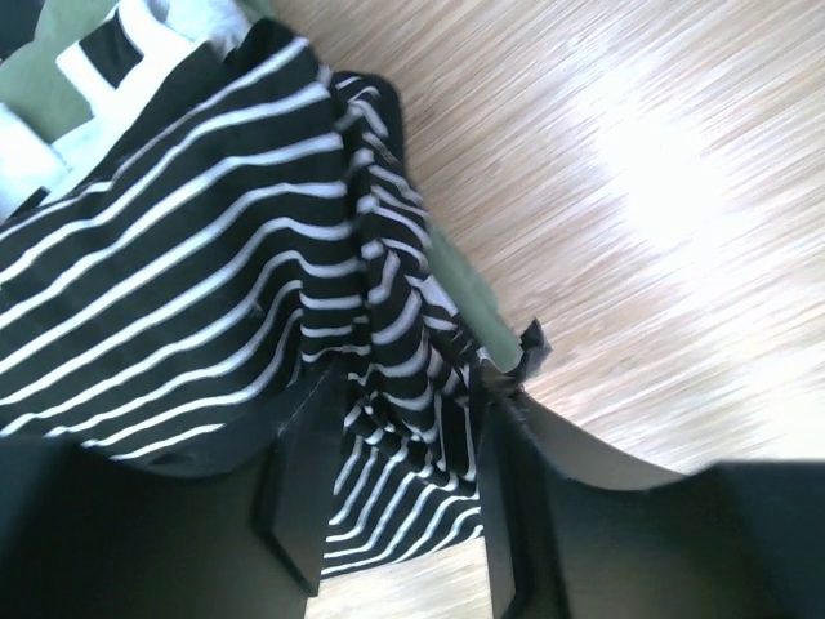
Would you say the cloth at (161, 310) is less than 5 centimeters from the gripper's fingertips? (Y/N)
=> N.
